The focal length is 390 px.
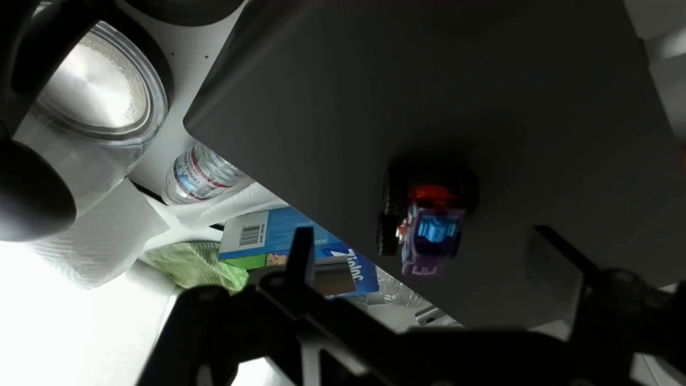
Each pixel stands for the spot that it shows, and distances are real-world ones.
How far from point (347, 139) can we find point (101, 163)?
338mm

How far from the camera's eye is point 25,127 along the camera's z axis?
0.407 m

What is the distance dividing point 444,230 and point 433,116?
6.1 cm

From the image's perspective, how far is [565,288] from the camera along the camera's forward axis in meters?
0.131

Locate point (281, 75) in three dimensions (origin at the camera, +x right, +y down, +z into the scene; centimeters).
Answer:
(-3.2, -6.0, 19.5)

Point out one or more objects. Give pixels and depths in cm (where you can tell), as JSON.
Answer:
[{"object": "labelled plastic bottle", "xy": [198, 173], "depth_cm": 44.4}, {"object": "green cloth", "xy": [199, 262], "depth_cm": 65.6}, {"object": "blue Ziploc box", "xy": [282, 228], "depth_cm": 52.9}, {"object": "oven", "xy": [321, 107], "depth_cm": 20.8}, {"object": "clear glass vessel", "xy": [94, 94]}, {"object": "toy car", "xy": [435, 231], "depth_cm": 20.9}]

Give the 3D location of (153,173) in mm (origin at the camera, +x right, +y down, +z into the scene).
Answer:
(-257, -29, 523)

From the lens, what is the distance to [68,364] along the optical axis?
564mm

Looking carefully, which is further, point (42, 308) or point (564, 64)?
point (42, 308)

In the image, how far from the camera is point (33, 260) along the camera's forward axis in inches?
17.78

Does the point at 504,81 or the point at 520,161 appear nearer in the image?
the point at 504,81

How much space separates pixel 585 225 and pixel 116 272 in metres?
0.520

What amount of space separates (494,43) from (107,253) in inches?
19.63

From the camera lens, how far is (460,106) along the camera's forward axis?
20.4 centimetres

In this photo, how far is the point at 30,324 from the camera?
542mm

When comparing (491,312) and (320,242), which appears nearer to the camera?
(491,312)

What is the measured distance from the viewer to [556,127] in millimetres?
211

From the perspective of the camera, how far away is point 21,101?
26.5cm
